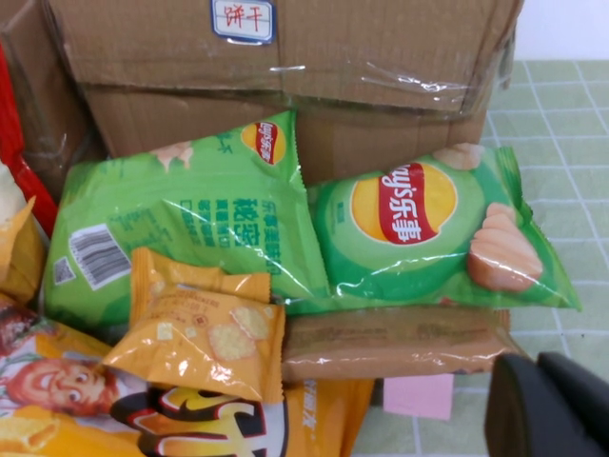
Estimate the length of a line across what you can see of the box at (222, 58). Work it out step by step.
Actual size ≈ 27.6 cm
Opposite edges: (68, 58), (499, 58)
Size in the image = 499 − 68 = 431 px
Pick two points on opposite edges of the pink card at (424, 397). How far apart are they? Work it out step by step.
Actual size ≈ 3.6 cm
Opposite edges: (383, 397), (452, 397)
Size in the image = 452 − 383 = 69 px
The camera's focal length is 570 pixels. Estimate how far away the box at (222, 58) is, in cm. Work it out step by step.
Distance from the camera = focal length × actual size / size in the image = 570 × 27.6 / 431 = 36.5 cm
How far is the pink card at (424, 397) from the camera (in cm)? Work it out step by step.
Distance from the camera = focal length × actual size / size in the image = 570 × 3.6 / 69 = 29.7 cm
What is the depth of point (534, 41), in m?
0.575
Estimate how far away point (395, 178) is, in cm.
35.2
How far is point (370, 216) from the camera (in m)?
0.345
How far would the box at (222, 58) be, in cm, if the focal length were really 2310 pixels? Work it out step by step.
Distance from the camera = focal length × actual size / size in the image = 2310 × 27.6 / 431 = 147.9 cm
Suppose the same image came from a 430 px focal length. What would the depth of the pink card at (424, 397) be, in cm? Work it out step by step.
Distance from the camera = focal length × actual size / size in the image = 430 × 3.6 / 69 = 22.4 cm
